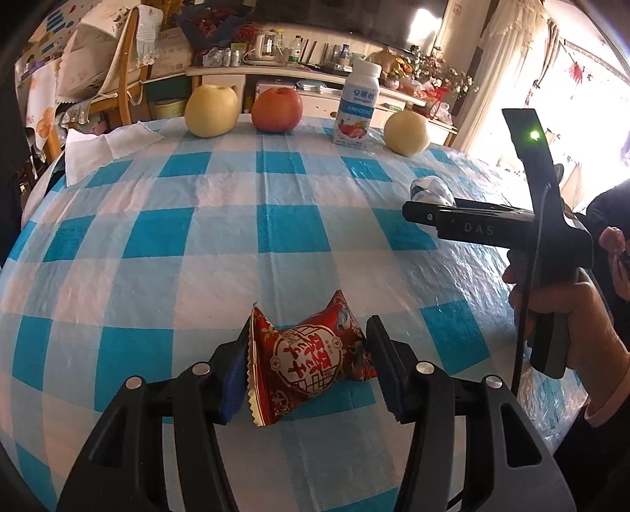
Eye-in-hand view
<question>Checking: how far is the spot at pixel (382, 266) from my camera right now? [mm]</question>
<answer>186 millimeters or so.</answer>
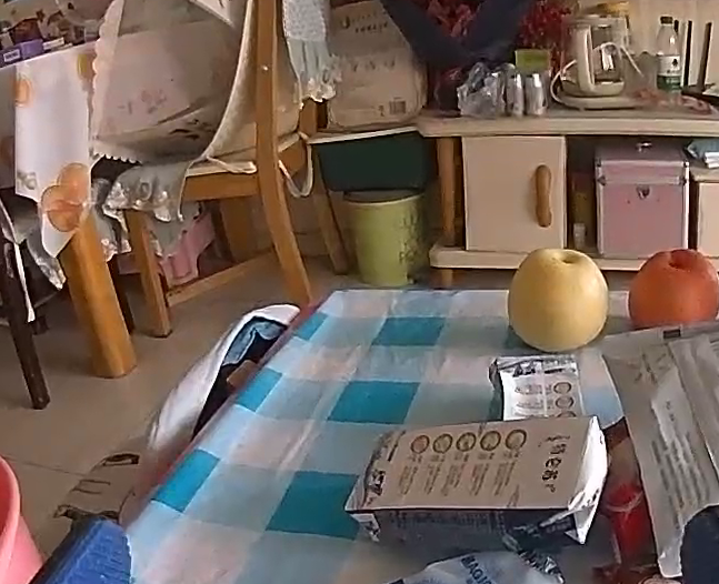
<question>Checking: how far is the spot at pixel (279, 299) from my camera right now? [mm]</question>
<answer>1837 millimeters or so.</answer>
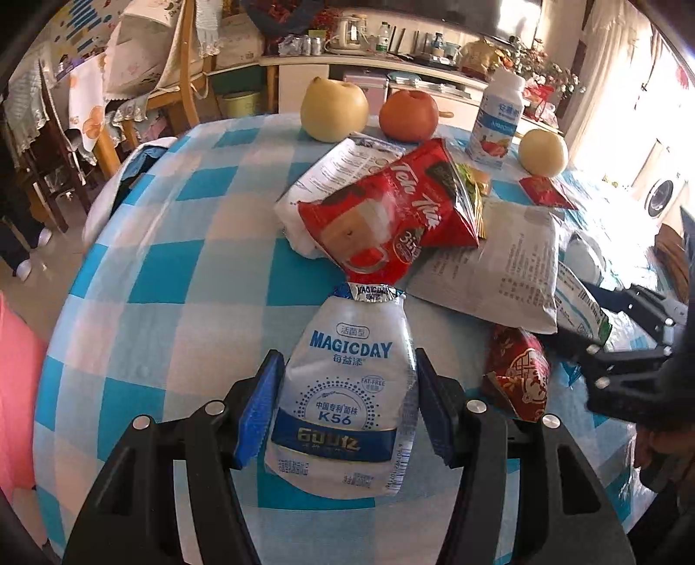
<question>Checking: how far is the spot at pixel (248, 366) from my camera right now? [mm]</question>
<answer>135 millimeters or so.</answer>
